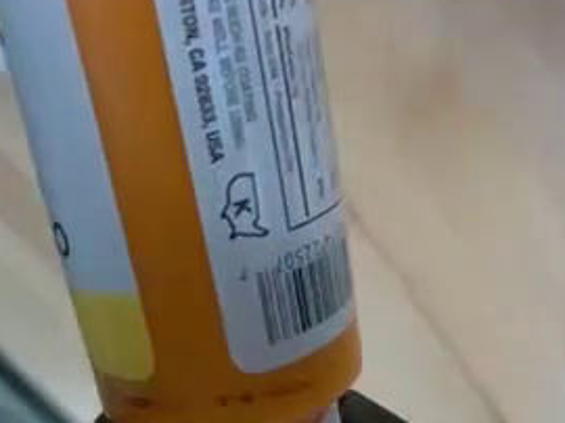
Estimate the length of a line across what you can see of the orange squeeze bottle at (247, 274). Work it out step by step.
Physical size ≈ 3.3 cm
Opposite edges: (74, 299), (348, 261)
Size in the image = √((348 - 74)² + (299 - 261)²) = 277 px
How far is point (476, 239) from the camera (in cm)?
18.0
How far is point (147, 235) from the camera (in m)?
0.073
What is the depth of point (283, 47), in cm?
7.1
